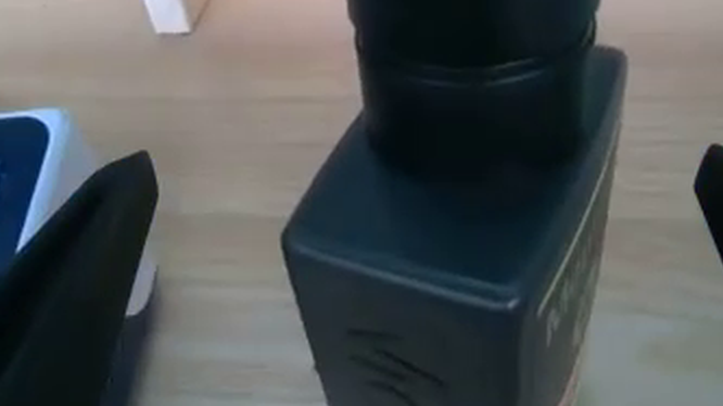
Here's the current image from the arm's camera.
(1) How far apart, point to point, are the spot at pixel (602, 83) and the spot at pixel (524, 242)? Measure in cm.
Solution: about 3.5 cm
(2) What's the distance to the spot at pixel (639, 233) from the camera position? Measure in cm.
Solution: about 21.2 cm
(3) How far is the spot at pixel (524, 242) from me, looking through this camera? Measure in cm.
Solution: about 8.8 cm
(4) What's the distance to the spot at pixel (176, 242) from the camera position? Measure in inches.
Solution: about 9.4 in
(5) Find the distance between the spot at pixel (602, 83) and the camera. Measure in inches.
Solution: about 4.2 in
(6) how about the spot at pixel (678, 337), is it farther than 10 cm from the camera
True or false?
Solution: true
